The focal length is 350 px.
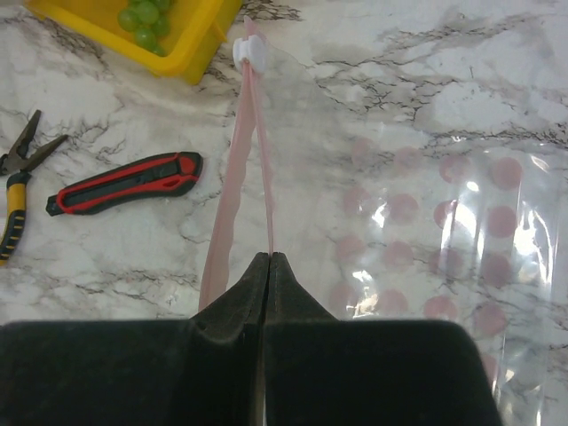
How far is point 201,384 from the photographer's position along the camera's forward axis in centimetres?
4.4

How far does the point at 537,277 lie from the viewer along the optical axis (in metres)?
0.277

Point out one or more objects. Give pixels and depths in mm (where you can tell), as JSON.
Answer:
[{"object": "pink zipper", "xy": [263, 168], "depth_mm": 316}, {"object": "white slider", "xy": [250, 53], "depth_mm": 146}, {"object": "clear pink-dotted zip-top bag", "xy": [445, 232]}]

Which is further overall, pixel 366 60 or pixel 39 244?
pixel 39 244

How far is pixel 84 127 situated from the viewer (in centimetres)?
35.1

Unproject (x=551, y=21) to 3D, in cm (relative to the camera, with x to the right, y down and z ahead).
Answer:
(22.4, -16.3, 29.2)

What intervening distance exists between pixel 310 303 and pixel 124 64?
0.357 metres

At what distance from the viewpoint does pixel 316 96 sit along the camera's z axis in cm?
31.7

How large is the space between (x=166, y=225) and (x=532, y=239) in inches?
12.51

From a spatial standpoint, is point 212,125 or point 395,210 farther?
point 212,125

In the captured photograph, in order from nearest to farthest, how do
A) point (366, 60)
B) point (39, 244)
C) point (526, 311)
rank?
point (526, 311) < point (366, 60) < point (39, 244)

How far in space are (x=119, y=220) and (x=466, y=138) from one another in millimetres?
326

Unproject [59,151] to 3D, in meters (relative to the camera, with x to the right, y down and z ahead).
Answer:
(-0.232, -0.065, 0.353)

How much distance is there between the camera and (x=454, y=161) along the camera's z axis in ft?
0.966

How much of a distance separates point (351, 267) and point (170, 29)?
0.286 meters

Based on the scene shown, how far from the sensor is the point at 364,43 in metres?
0.315

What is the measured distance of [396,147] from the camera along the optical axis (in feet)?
0.993

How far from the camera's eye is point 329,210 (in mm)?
307
